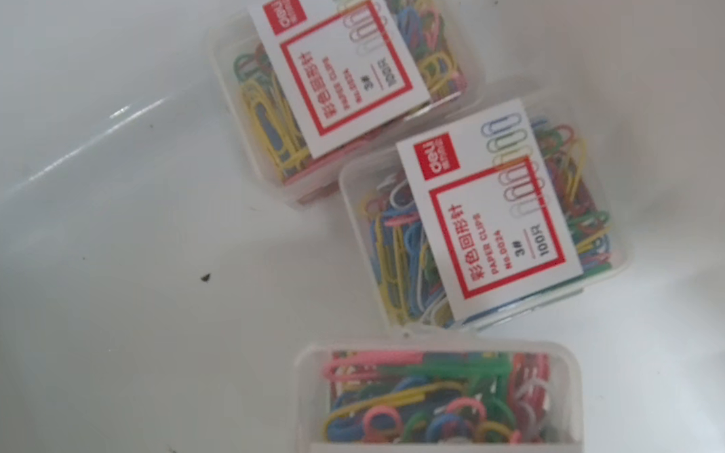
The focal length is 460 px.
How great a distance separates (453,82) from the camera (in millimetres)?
128

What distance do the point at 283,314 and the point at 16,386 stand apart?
0.283 feet

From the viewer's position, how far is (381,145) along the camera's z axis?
0.127 m

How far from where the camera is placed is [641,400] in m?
0.119

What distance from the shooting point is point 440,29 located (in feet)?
0.435

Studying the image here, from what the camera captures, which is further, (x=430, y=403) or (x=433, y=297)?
(x=433, y=297)

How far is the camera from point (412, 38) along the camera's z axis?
5.17 inches

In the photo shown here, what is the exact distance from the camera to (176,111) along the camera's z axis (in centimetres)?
16.3

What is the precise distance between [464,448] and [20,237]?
0.522 ft

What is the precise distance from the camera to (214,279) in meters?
0.150

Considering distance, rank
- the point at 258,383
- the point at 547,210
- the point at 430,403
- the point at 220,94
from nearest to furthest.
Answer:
1. the point at 430,403
2. the point at 547,210
3. the point at 258,383
4. the point at 220,94

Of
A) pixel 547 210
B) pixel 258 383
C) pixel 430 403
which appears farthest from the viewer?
pixel 258 383

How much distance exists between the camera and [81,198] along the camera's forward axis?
164 mm

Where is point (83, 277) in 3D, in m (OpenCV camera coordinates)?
(-0.086, 0.016, 0.158)

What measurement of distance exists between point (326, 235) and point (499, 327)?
0.196 feet

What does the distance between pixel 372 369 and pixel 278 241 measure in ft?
0.246

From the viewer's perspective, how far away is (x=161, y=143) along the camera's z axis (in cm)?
16.2

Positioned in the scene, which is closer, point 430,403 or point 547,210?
point 430,403

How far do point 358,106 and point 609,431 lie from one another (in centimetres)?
11.2

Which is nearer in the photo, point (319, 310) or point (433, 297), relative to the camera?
point (433, 297)

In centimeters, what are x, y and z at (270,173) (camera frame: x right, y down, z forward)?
(-2.4, -1.3, 13.4)

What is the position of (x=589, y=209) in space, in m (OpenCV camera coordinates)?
(0.059, -0.004, 0.113)

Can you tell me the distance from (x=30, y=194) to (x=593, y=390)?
7.35 inches
